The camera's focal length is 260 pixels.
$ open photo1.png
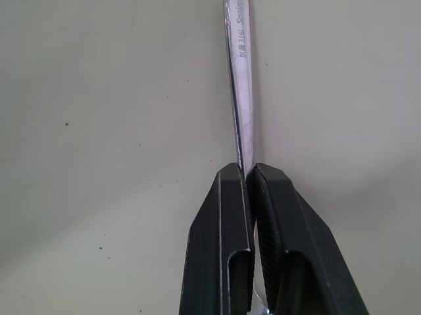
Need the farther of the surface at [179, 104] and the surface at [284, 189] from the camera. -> the surface at [179, 104]
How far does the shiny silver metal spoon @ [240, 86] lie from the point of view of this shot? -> 10 cm
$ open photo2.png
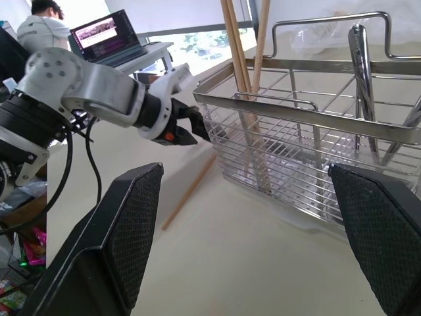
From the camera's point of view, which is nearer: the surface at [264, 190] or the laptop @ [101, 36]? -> the surface at [264, 190]
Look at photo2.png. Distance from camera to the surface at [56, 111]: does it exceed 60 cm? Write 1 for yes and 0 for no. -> 0
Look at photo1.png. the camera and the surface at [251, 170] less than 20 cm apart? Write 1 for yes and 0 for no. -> 1
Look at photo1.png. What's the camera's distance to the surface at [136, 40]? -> 12 cm
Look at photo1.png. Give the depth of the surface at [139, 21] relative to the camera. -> 12 cm
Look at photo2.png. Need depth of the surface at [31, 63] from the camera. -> 27 cm
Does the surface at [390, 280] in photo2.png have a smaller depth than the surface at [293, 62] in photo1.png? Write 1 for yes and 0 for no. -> 1
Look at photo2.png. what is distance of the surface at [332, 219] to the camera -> 25 cm
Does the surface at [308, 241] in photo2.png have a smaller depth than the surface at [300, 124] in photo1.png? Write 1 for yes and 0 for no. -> 0
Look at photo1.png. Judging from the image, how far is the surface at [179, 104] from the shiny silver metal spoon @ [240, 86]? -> 3 cm
